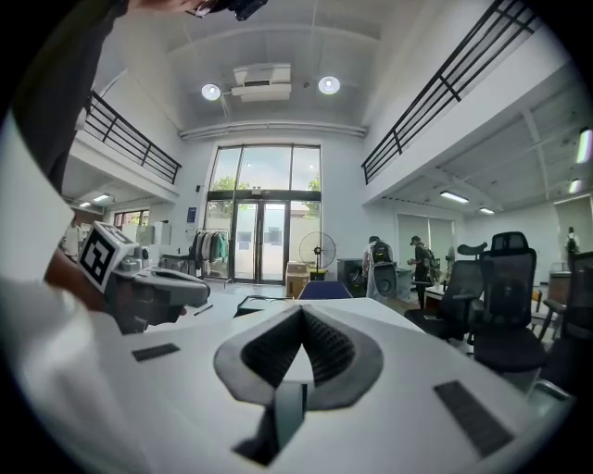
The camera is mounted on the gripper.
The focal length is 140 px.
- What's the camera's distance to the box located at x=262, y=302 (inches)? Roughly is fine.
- Around 24 inches
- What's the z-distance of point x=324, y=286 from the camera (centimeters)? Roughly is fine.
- Around 107 centimeters
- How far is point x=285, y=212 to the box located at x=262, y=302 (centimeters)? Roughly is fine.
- Around 367 centimeters
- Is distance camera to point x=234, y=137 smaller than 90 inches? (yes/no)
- No
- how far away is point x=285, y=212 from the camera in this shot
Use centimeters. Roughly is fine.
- Around 413 centimeters
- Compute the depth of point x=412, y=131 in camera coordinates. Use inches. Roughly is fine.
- Around 77 inches
